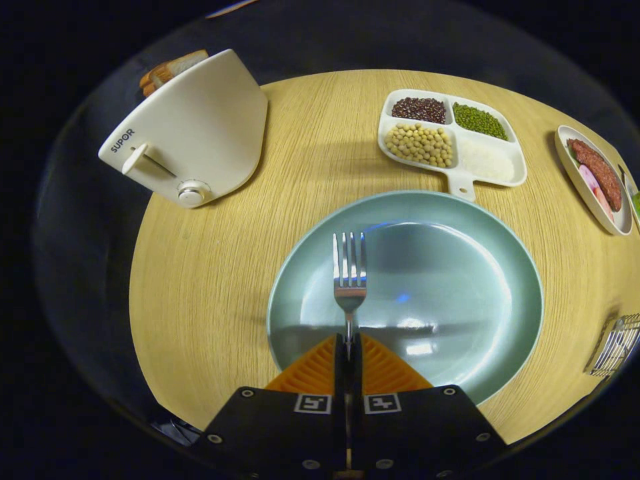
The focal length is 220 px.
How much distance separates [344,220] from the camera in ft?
0.506

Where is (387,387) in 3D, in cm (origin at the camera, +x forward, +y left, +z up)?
(7.0, -2.6, -7.3)

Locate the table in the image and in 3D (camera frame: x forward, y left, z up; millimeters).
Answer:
[210, 279], at (197, 111, -43)

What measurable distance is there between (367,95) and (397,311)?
31.1 cm

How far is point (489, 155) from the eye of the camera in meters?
0.154

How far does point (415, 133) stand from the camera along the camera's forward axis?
0.589ft

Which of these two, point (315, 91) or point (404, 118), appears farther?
point (315, 91)

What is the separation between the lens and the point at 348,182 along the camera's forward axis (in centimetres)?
19.5

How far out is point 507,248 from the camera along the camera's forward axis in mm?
116

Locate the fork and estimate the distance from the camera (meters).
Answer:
(349, 279), 0.144 meters

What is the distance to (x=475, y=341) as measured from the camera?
0.117 m

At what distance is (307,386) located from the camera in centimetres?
7.6

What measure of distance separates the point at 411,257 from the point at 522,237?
0.379 feet

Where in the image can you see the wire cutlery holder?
(617, 343)

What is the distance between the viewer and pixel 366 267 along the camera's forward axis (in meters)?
0.145

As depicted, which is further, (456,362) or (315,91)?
(315,91)

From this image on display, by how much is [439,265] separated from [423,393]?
0.111m

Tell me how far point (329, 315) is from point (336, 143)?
0.194m

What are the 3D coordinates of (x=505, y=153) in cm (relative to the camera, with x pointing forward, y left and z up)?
(14.8, -18.7, 10.9)

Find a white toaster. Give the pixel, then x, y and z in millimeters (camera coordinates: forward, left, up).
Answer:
[195,136], at (130, 100, 91)

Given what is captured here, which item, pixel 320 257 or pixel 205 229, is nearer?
pixel 320 257

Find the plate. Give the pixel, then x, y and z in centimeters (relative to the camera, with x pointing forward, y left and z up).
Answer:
(505, 347), at (10.2, -13.9, -9.5)
